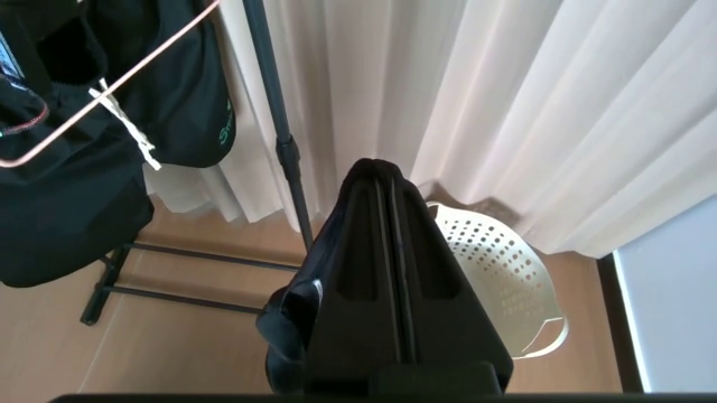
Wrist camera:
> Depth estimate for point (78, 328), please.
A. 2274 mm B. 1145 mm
B. 1145 mm
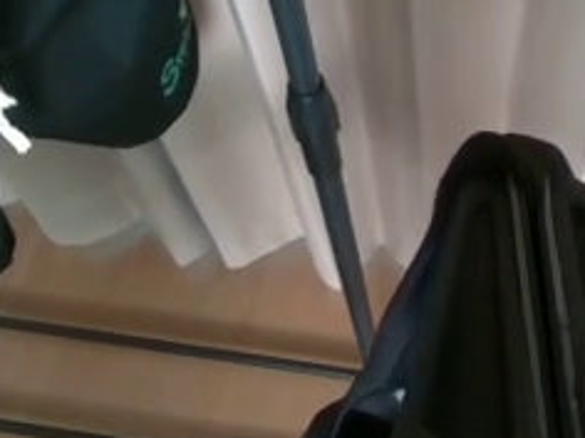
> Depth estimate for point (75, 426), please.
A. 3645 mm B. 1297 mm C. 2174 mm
B. 1297 mm
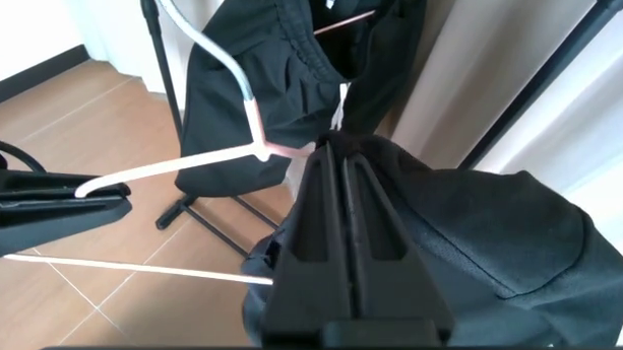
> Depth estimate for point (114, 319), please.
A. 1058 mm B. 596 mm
A. 1058 mm
